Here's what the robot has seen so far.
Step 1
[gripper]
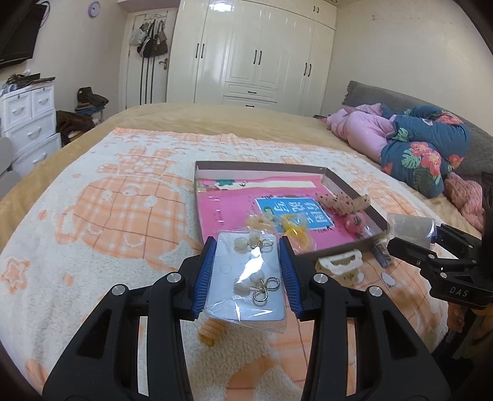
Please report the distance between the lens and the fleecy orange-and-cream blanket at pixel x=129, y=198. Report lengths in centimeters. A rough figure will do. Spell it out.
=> Twenty-seven centimetres.
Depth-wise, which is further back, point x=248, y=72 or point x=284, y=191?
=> Point x=248, y=72.
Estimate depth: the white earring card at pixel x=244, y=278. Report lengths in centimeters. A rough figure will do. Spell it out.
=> Ten centimetres.
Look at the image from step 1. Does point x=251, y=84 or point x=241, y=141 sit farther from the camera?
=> Point x=251, y=84.
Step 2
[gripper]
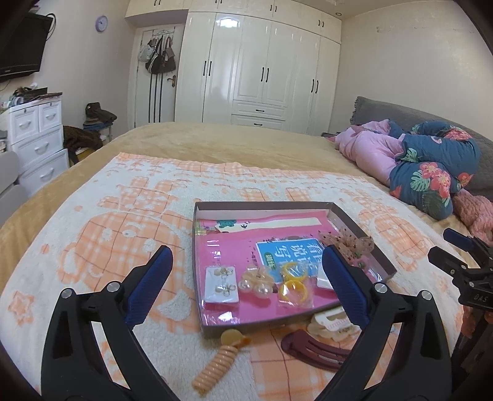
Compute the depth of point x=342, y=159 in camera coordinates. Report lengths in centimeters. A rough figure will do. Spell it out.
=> One hundred four centimetres.
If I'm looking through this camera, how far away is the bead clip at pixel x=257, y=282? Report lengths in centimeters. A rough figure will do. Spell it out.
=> Twenty-one centimetres.
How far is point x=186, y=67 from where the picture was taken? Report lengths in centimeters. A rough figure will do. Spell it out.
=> Two hundred four centimetres.
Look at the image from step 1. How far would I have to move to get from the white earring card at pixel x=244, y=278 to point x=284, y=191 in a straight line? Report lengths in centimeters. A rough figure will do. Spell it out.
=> Twenty-eight centimetres.
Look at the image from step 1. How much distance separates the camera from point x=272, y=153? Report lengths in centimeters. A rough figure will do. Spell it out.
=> Fifty-two centimetres.
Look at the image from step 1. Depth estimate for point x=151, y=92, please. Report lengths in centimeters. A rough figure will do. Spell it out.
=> Two hundred forty-seven centimetres.
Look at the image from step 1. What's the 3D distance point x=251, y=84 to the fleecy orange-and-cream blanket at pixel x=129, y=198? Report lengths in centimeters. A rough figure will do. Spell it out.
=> Two hundred sixty-two centimetres.
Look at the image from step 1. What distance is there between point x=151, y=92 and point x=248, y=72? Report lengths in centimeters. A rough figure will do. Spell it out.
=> One hundred sixty centimetres.
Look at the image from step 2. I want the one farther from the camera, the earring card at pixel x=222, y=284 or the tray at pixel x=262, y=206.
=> The tray.
